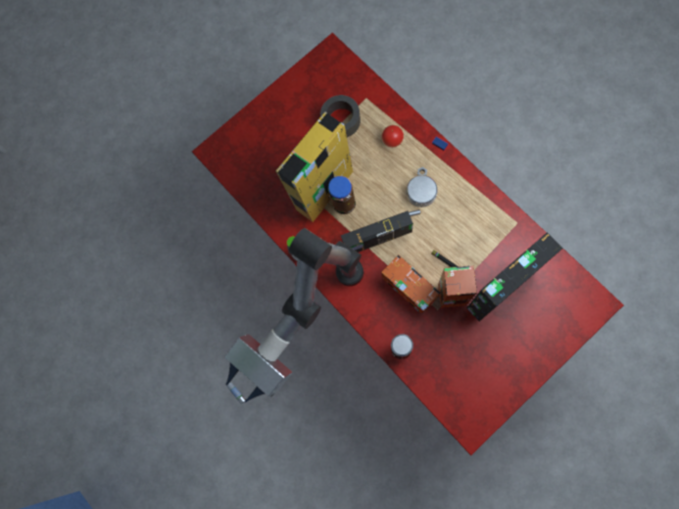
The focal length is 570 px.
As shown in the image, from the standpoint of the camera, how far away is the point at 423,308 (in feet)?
4.725

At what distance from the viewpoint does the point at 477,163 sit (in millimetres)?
2284

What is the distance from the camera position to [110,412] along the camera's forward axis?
2.185m

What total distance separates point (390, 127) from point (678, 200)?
130.9 cm

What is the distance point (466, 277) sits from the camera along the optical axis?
4.369 ft

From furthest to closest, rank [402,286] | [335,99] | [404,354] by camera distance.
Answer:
[335,99]
[402,286]
[404,354]

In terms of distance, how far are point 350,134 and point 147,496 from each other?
4.928 feet

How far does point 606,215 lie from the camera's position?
7.163 feet

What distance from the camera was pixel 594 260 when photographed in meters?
2.146

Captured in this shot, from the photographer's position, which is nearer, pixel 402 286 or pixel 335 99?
pixel 402 286

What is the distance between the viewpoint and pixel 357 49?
246.0 cm

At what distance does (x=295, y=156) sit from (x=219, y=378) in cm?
114.5

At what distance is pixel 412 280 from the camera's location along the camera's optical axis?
1.460 meters

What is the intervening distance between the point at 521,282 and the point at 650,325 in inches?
44.45

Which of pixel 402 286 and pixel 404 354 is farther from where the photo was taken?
pixel 402 286

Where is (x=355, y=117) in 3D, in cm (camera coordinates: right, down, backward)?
(4.5, -38.5, -161.7)

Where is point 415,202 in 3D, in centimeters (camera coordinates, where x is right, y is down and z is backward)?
(20.9, -14.3, -155.6)

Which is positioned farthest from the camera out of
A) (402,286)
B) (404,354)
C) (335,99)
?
(335,99)

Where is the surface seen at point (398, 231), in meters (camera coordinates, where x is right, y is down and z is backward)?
(0.156, -0.061, -1.511)

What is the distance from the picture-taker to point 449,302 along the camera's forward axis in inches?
56.68

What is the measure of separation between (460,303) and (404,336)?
196mm

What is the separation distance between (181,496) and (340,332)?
2.718 feet
